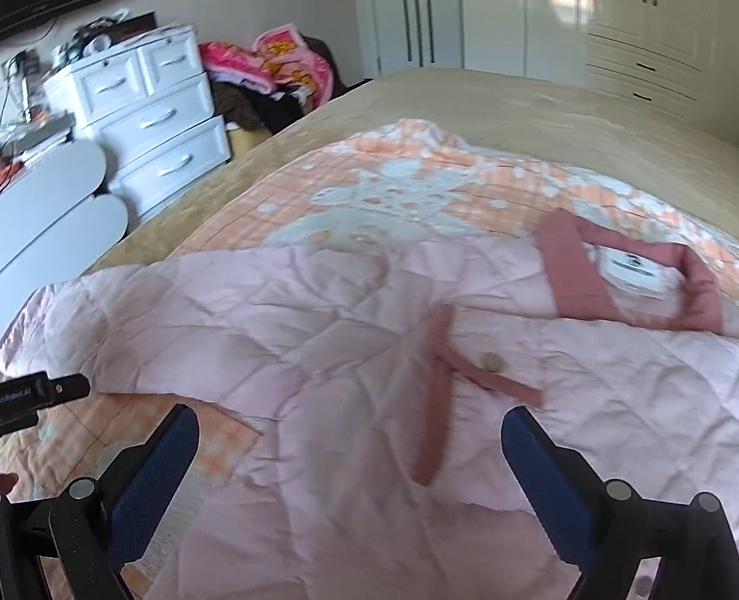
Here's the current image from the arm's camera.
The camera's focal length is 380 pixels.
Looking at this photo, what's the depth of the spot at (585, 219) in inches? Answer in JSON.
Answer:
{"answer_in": 15.0}
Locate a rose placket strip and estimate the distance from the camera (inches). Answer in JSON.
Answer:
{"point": [433, 400], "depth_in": 8.1}
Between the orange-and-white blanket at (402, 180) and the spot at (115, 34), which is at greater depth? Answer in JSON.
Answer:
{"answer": "spot at (115, 34)"}
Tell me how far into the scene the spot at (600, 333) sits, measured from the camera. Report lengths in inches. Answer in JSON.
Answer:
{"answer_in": 9.5}
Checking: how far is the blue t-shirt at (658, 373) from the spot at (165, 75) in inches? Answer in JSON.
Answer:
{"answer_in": null}
